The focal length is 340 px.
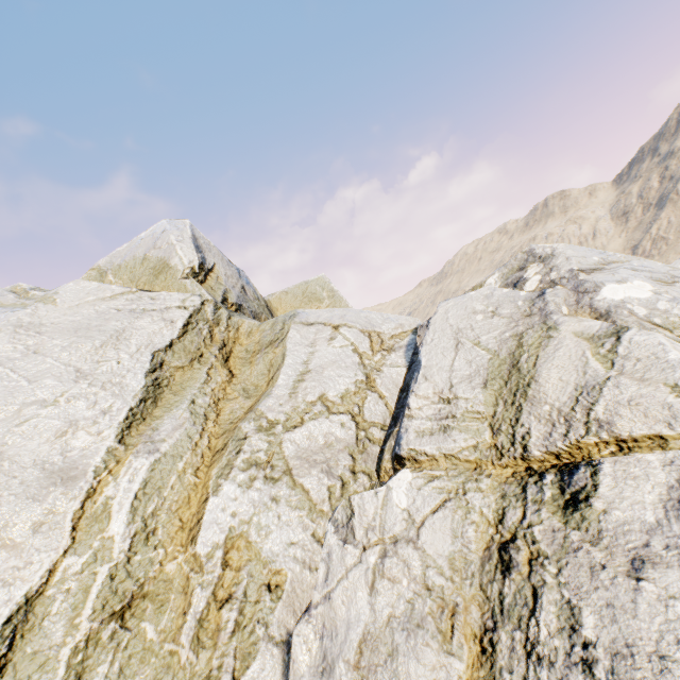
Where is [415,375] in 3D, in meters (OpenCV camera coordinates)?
(1.26, 0.59, 5.65)

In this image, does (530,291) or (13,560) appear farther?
(530,291)

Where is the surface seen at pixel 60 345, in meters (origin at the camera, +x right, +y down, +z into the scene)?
(-5.54, 0.12, 6.73)

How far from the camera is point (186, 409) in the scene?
262 inches

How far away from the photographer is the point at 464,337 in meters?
5.60

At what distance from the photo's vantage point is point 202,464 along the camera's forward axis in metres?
6.17

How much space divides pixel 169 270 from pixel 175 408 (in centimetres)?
447

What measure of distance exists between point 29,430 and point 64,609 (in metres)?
2.73

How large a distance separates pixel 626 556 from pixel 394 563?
2.37m

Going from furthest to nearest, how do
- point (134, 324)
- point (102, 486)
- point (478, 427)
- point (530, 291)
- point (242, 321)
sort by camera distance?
1. point (242, 321)
2. point (134, 324)
3. point (530, 291)
4. point (102, 486)
5. point (478, 427)

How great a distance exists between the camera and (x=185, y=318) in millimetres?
7855

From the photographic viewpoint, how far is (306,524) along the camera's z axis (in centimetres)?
548

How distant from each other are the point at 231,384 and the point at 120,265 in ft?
18.4

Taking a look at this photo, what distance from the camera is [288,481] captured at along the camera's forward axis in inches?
231

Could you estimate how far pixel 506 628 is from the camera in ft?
10.5

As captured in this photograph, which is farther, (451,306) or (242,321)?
(242,321)

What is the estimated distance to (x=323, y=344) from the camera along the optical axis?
8.10 meters

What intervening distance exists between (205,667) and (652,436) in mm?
5541

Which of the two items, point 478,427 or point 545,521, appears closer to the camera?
point 545,521

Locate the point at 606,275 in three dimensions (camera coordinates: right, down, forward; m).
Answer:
(3.89, -0.94, 4.96)

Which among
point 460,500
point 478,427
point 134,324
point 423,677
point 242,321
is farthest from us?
point 242,321

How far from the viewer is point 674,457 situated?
2895mm

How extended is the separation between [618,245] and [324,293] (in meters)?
69.4
